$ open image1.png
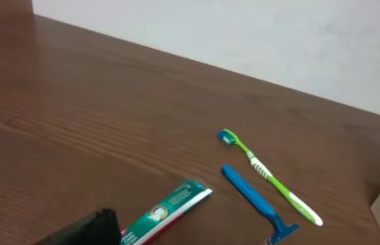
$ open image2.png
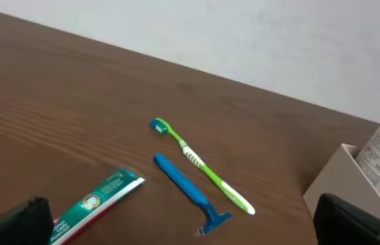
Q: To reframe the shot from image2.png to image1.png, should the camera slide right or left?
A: left
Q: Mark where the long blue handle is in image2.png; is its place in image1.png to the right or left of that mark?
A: right
